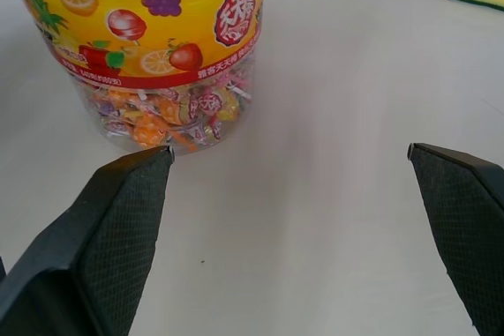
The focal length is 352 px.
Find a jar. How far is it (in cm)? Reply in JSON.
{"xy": [149, 21], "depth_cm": 16.4}
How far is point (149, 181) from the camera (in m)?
0.09
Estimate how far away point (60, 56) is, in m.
0.20
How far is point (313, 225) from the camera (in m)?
0.23
